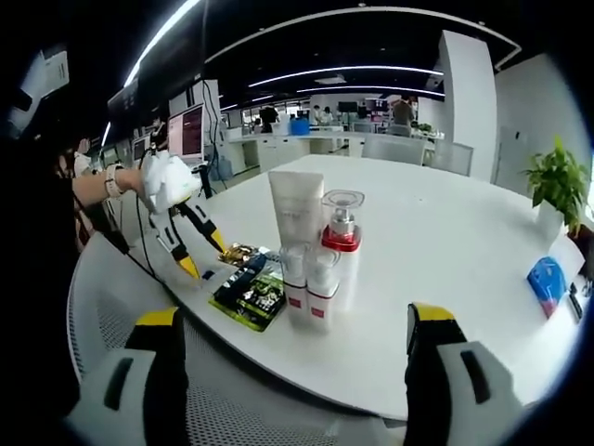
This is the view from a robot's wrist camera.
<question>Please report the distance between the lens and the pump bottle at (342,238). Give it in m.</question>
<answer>0.177 meters</answer>
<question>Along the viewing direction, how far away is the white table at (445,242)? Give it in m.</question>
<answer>0.337 meters</answer>
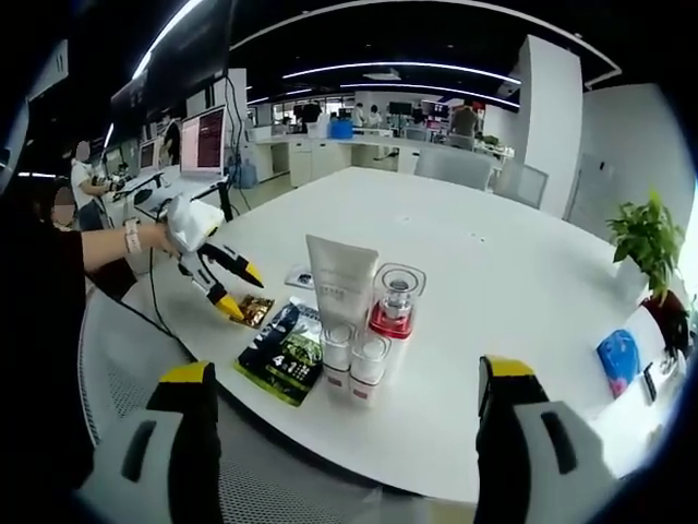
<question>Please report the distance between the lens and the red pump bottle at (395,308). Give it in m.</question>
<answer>0.171 meters</answer>
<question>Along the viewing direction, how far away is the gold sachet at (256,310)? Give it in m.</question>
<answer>0.353 meters</answer>
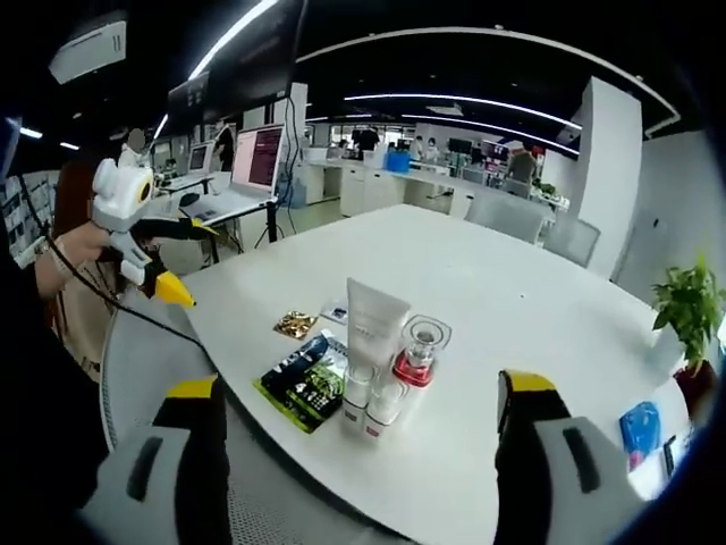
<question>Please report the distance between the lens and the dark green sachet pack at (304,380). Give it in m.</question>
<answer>0.303 meters</answer>
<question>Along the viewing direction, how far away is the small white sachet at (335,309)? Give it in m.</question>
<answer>0.452 meters</answer>
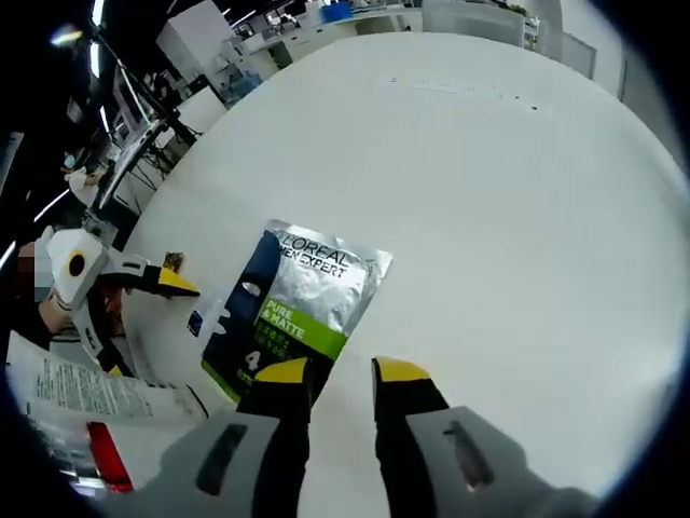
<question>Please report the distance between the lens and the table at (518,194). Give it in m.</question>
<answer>0.142 meters</answer>
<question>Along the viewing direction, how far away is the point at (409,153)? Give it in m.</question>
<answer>0.194 meters</answer>
